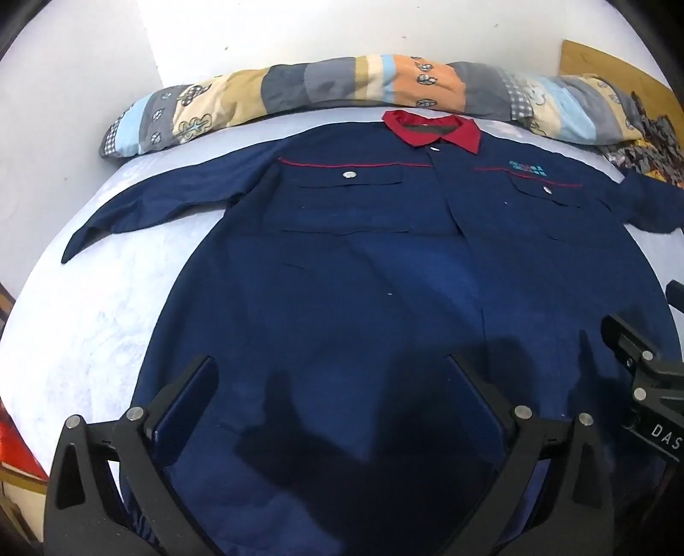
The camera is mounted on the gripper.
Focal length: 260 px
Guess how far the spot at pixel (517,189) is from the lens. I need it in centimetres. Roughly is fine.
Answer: Somewhere near 25 cm.
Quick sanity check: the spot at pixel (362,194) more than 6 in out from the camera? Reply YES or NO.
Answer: YES
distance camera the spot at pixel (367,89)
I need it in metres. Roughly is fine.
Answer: Somewhere near 0.47 m.
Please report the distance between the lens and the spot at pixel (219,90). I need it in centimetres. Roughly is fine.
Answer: Roughly 49 cm from the viewpoint.
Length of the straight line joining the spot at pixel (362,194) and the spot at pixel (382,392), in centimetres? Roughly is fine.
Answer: About 20 cm, straight-line.
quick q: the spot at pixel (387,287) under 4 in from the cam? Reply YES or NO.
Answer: NO
